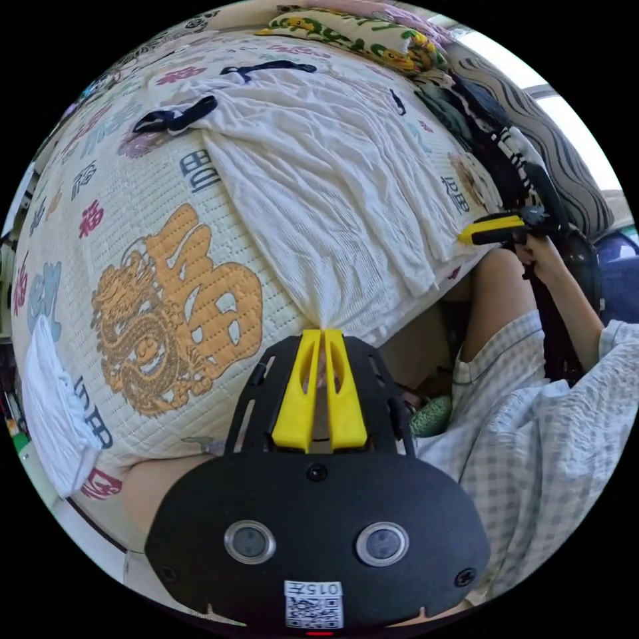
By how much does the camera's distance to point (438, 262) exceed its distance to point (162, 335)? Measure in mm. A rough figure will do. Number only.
99

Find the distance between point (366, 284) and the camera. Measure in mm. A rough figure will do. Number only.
173

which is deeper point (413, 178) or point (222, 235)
point (413, 178)

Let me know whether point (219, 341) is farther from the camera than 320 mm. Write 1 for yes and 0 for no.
0

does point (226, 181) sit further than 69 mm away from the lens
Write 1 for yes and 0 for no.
1

